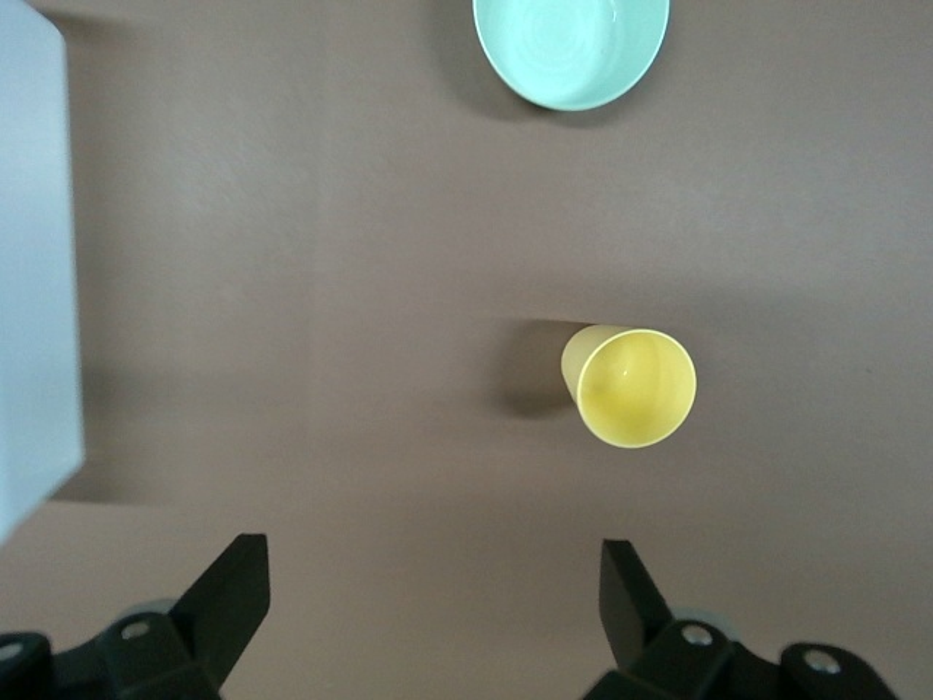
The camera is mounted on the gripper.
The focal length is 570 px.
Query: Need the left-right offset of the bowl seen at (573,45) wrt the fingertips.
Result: 3.1 in to the right
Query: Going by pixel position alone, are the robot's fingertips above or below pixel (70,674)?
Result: Above
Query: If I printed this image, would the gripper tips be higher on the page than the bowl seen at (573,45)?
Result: No
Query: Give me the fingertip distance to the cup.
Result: 11.2 in
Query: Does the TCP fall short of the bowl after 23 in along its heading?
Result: No
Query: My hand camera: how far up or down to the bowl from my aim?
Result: 10.0 in up
